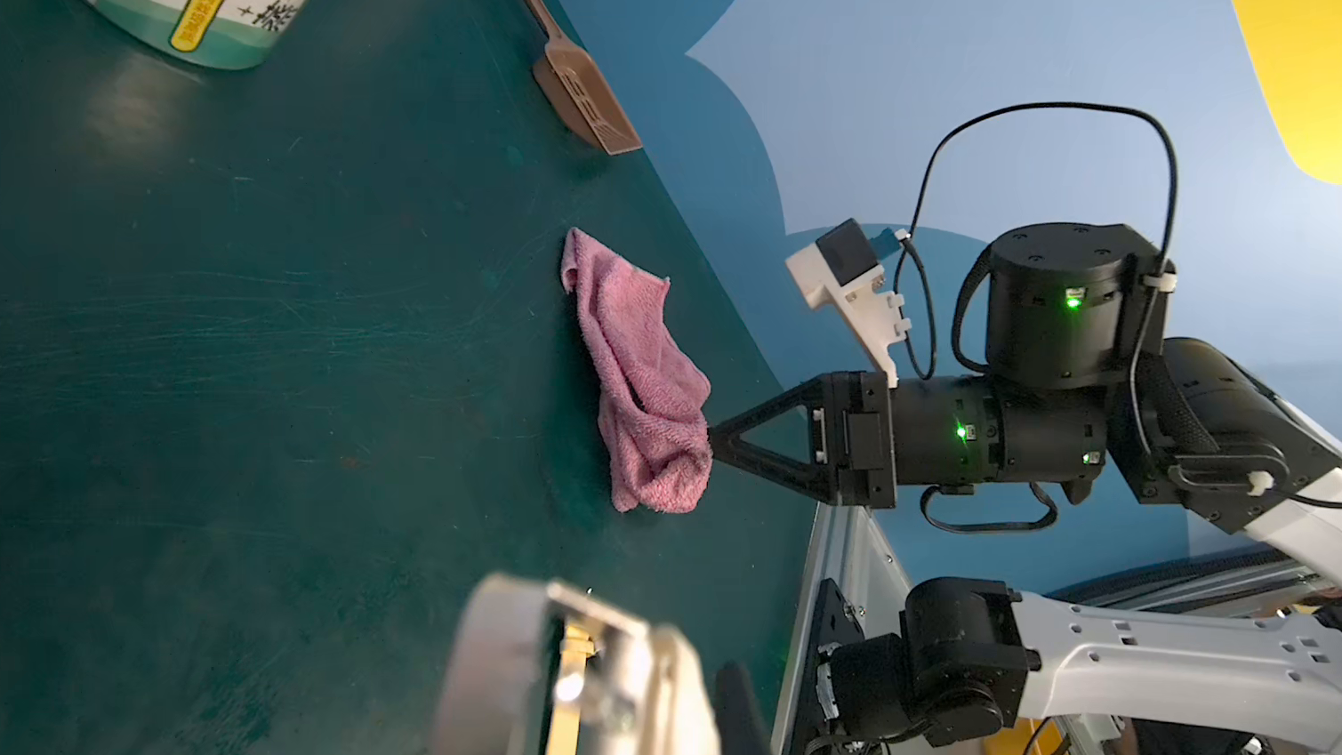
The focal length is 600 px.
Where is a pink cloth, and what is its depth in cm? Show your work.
Location: (655, 388)
Edges: (617, 254), (677, 512)
Size in pixels = sqrt((677 - 617)^2 + (512 - 254)^2) = 265 px
Actual size ≈ 16.8 cm
Distance = focal length * actual size / size in pixels = 600 * 16.8 / 265 = 38.0 cm
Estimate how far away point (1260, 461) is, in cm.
27.3
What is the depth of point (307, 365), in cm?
23.9
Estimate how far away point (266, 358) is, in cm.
22.7
